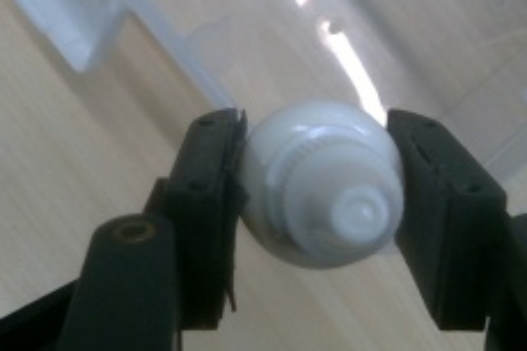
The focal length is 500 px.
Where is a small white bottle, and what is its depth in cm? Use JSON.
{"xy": [321, 175], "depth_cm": 7.9}
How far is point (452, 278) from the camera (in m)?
0.076
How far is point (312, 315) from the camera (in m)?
0.260
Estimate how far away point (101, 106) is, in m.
0.257
